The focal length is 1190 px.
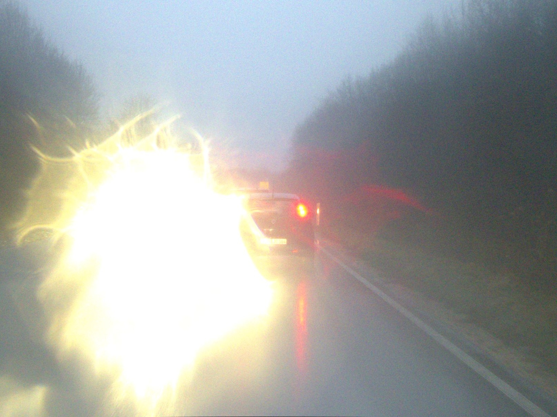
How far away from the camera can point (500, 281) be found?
816 inches

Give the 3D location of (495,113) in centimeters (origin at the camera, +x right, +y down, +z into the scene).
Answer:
(630, -273, 3475)

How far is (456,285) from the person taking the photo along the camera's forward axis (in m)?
18.0

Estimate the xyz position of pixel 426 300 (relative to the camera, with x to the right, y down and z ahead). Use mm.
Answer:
(2095, 1305, 16975)

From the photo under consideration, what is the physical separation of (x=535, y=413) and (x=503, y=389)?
3.78ft

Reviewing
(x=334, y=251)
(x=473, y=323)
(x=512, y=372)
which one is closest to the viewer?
(x=512, y=372)

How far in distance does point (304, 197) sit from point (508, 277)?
14.3 ft

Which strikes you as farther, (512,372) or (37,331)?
(37,331)

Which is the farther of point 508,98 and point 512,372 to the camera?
point 508,98

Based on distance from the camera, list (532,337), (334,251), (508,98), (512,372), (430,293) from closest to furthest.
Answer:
1. (512,372)
2. (532,337)
3. (430,293)
4. (334,251)
5. (508,98)

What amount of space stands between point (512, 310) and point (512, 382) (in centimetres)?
530

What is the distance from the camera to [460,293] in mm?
17524

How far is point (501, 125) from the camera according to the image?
34922 mm

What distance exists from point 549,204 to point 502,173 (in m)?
2.71

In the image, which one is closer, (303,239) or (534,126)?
(303,239)

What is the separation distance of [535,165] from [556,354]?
24.9m

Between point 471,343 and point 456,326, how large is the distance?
156 centimetres

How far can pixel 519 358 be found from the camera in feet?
37.1

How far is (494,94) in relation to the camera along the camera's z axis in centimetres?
3480

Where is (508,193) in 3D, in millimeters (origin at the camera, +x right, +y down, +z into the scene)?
(7163, -483, 37358)

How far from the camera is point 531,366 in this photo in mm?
10772

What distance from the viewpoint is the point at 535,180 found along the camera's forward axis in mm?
35529

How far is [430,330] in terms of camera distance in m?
13.2
